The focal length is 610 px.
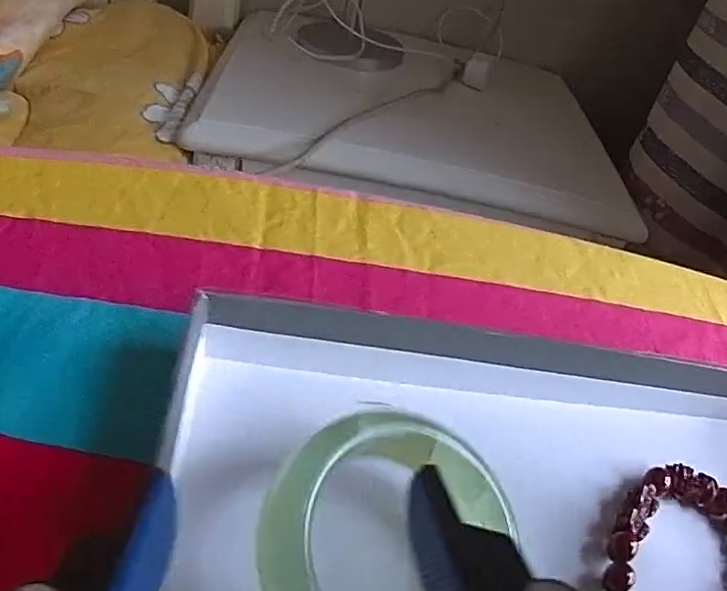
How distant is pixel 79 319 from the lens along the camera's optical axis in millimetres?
204

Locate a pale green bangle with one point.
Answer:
(281,544)

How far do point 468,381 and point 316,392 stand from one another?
5.5cm

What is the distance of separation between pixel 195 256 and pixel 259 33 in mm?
635

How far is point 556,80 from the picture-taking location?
885 mm

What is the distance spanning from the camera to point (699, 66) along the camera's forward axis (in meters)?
0.625

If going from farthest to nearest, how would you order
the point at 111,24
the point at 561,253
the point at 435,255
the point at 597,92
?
the point at 597,92
the point at 111,24
the point at 561,253
the point at 435,255

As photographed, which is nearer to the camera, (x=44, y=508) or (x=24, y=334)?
(x=44, y=508)

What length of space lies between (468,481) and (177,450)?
8.4 centimetres

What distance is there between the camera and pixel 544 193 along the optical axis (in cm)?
62.8

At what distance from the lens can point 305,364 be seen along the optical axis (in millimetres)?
201

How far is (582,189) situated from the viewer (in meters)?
0.653

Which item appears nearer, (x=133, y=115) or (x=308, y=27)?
(x=133, y=115)

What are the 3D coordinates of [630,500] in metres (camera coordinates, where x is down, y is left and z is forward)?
(0.070, -0.096, 0.190)

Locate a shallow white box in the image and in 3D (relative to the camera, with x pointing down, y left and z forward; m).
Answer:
[493,346], at (0.017, -0.045, 0.208)

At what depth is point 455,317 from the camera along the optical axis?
251 mm

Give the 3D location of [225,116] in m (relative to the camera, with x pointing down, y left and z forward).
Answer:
(-0.187, 0.139, 0.594)

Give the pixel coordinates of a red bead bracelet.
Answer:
[623,533]

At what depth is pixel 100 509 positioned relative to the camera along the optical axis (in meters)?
0.158

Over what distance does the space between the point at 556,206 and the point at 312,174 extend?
263mm
